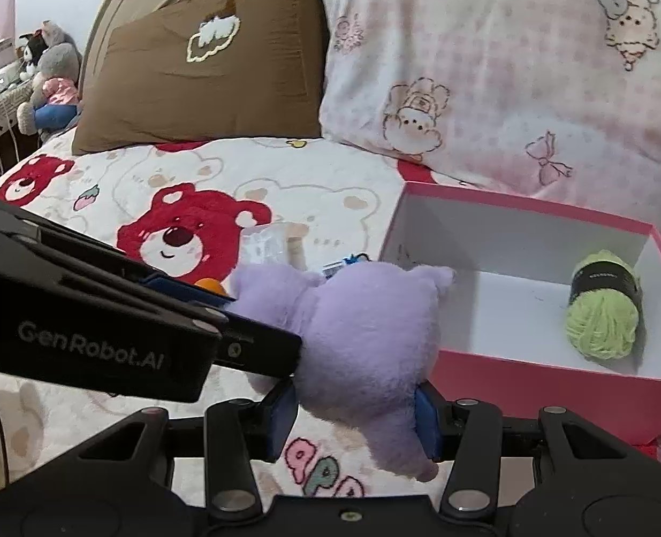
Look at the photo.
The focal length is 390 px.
(1) I wonder if the surface at column 396, row 247 is further away from the camera than the surface at column 436, row 99. Yes or no?
Solution: No.
(2) Tell me: the surface at column 606, row 119 or the surface at column 68, row 408, which is nearer the camera?
Solution: The surface at column 68, row 408.
(3) how far is it the surface at column 606, row 119 to the surface at column 396, row 247
Solution: 0.338 metres.
(4) Need the closer of the surface at column 372, row 293 and the surface at column 616, row 394 to the camera.
Solution: The surface at column 372, row 293.
(5) Please verify whether the lens is less than 0.2 metres from the surface at column 613, row 359. Yes or no?
Solution: No.
